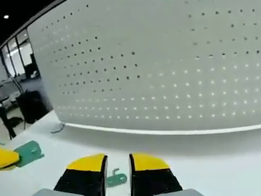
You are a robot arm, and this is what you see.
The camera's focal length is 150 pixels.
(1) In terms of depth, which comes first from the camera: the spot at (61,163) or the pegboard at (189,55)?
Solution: the pegboard at (189,55)
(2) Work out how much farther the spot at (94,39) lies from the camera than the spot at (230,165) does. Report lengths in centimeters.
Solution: 10.2 cm
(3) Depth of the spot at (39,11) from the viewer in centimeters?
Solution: 348.4 cm
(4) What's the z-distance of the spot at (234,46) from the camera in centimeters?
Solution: 22.4 cm
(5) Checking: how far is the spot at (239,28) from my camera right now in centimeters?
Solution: 20.5 cm
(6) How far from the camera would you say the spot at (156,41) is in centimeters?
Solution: 27.7 cm
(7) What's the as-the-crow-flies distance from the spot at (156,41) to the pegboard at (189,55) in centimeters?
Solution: 6.7 cm
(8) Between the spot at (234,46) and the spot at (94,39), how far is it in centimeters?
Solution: 29.5 cm
